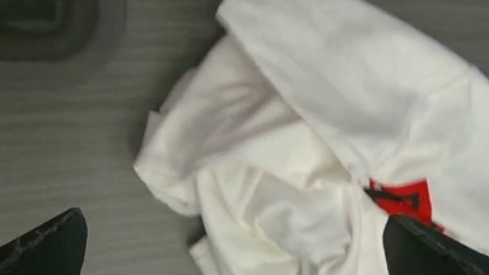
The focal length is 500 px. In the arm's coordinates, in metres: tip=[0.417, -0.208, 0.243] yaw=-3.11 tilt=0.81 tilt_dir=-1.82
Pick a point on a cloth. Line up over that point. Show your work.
Cloth: at (324, 108)
Spot straight below the gripper: (163, 159)
Gap right in the picture: about 0.103 m
Gap up in the picture: about 0.033 m
Picture right, in the arm's axes = (cos(yaw), sin(yaw)) = (cos(-3.11), sin(-3.11)) = (-1.000, -0.032)
Picture up, in the arm's axes = (-sin(yaw), cos(yaw)) = (0.032, -1.000)
Move = gap right * picture right + gap up * picture up = 0.103 * (-1.000, -0.032) + 0.033 * (0.032, -1.000) = (-0.102, -0.036) m
Target = tip + move = (0.417, -0.208) + (-0.102, -0.036) = (0.315, -0.244) m
Distance to move = sqrt((-0.102)^2 + (-0.036)^2) = 0.108 m
Already lined up (within 0.02 m)? 0.108 >= 0.02, so no
